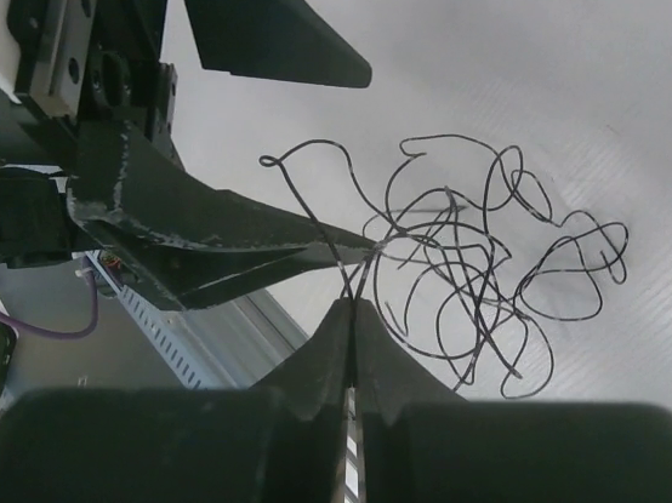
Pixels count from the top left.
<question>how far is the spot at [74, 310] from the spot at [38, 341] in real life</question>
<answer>About 110 mm.</answer>
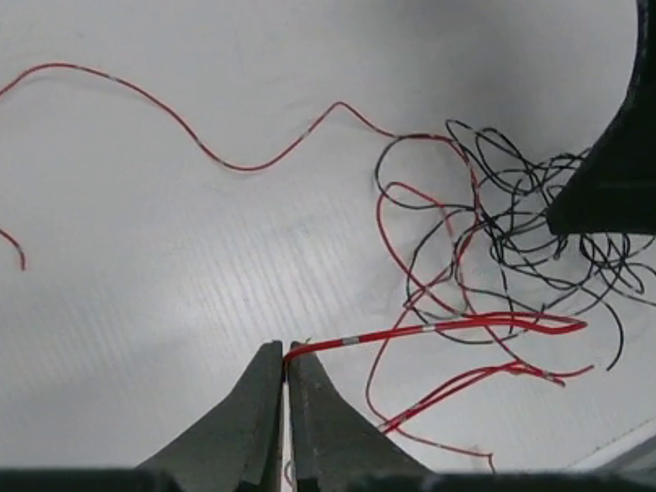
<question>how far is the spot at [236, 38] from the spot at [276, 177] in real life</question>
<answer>About 75 mm.</answer>
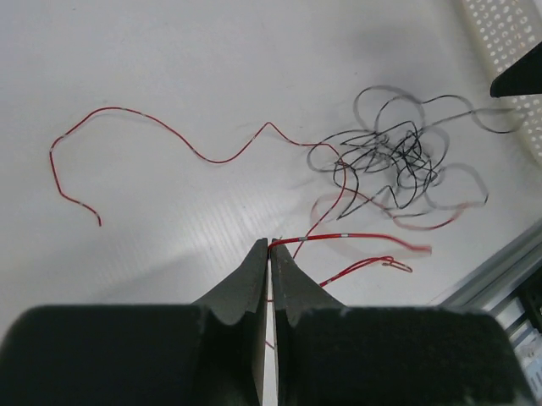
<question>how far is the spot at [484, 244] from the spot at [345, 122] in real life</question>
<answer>About 229 mm.</answer>
